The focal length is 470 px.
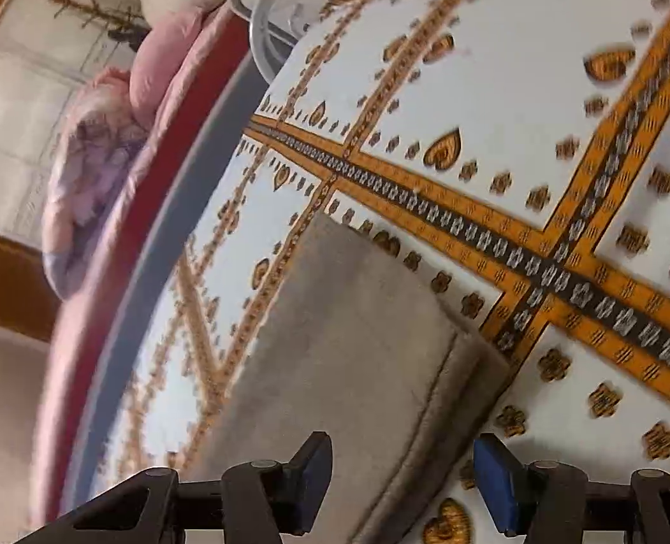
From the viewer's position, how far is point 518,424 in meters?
0.157

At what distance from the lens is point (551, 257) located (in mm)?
171

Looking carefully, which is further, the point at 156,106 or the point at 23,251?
the point at 23,251

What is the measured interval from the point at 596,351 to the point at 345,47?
0.398 m

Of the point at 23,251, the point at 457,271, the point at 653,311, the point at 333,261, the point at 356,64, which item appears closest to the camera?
the point at 653,311

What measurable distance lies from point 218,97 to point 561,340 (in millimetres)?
1146

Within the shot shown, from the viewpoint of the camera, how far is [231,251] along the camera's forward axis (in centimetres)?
46.7

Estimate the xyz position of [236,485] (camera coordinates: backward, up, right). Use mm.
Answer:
(-85, -41, -20)

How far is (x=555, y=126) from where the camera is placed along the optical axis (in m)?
0.193

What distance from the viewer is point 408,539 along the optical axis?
0.568 feet

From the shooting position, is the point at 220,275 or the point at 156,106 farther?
the point at 156,106

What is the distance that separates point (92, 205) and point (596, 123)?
1.376 meters

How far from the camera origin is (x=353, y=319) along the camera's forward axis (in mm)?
227

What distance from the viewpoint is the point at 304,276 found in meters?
0.269

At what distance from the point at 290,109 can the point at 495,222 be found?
34.9 centimetres

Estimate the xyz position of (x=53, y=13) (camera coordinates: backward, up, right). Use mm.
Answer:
(-2848, 2082, -2272)

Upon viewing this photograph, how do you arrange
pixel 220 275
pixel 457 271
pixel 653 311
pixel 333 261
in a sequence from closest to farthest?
pixel 653 311
pixel 457 271
pixel 333 261
pixel 220 275

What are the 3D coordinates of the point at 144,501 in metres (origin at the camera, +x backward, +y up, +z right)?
(-0.080, -0.043, -0.039)

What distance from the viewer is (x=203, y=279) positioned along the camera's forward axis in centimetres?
51.5

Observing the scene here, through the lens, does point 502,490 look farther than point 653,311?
No

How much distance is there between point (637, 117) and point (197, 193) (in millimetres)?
1102

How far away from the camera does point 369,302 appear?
221 millimetres

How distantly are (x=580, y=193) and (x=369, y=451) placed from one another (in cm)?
13.7
